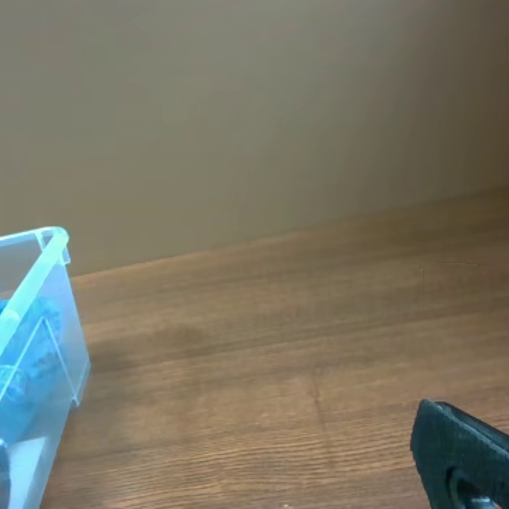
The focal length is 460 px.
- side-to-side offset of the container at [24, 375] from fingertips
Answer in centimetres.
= 12.2 left
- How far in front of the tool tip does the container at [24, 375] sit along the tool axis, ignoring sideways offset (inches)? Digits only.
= 6.9
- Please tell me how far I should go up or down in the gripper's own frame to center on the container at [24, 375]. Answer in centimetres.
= 13.3 down
